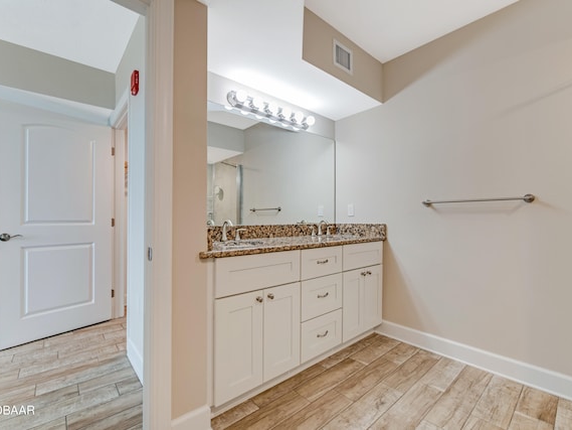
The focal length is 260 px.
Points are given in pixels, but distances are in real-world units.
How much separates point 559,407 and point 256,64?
107 inches

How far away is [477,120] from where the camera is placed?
193 centimetres

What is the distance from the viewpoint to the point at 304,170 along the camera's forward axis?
2592 mm

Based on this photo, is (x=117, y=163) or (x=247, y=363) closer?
(x=247, y=363)

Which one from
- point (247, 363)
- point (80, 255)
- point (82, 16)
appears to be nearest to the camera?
point (247, 363)

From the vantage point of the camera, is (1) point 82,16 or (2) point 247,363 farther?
(1) point 82,16

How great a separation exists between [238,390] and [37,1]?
8.88 feet

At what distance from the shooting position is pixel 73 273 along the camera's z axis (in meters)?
2.37

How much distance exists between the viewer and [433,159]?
2.12 m

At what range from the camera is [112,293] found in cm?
261

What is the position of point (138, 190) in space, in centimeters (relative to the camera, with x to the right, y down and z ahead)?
(-96, -16, 166)

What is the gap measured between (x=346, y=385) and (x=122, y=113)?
2.77 meters

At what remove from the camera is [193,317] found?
48.1 inches

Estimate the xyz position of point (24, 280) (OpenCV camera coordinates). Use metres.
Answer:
(-2.20, 0.55, 2.11)

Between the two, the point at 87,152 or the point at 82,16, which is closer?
the point at 82,16

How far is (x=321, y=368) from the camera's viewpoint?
1834 mm

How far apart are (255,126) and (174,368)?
1.79 m

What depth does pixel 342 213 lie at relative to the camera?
2.71m

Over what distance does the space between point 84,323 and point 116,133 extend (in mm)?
1906

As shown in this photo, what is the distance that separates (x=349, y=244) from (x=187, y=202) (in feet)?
4.25

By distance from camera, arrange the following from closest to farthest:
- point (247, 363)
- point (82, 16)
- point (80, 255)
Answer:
1. point (247, 363)
2. point (82, 16)
3. point (80, 255)

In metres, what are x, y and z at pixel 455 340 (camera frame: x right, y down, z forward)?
(1.27, 0.94, 2.02)

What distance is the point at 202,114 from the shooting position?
1271 mm
